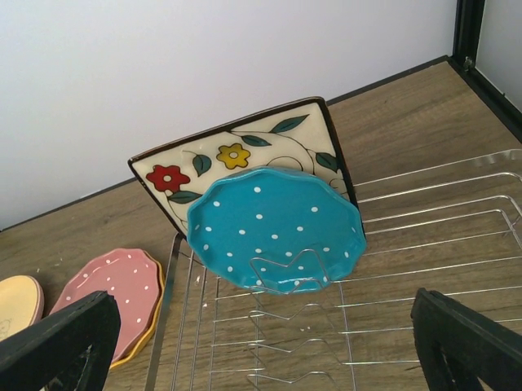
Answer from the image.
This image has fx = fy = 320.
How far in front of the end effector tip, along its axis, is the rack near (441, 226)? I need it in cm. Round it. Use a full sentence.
Moving straight along its axis, the tool tip reaches the level of the rack near (441, 226) after 28 cm.
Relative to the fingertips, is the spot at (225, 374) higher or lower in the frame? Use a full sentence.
The spot at (225, 374) is lower in the frame.
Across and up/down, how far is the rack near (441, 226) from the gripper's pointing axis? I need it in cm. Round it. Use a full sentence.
To center the rack near (441, 226) on the tool axis, the gripper moves 22 cm right and 13 cm down.
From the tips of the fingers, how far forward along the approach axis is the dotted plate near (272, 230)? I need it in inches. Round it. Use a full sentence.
The forward offset of the dotted plate near (272, 230) from the gripper's fingertips along the approach axis is 9 in.
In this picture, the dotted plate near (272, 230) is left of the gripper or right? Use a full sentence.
With the gripper as reference, the dotted plate near (272, 230) sits to the right.
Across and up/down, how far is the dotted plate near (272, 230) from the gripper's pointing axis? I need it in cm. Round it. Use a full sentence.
The alignment correction needed for the dotted plate near (272, 230) in the gripper's frame is 1 cm right and 12 cm down.
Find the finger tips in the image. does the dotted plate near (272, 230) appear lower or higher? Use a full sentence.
In the image, the dotted plate near (272, 230) appears higher than the finger tips.
